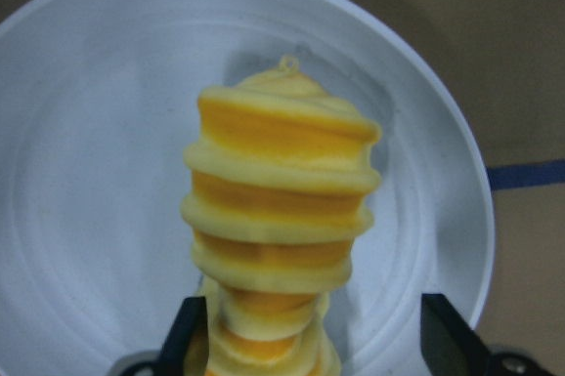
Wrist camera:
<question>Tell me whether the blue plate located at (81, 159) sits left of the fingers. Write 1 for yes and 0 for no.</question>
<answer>1</answer>
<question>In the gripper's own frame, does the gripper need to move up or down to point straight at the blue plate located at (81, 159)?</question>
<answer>Up.</answer>
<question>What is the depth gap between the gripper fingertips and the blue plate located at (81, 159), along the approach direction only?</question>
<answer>Approx. 2.5 centimetres.</answer>
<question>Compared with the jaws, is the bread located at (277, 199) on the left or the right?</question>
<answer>Left.</answer>
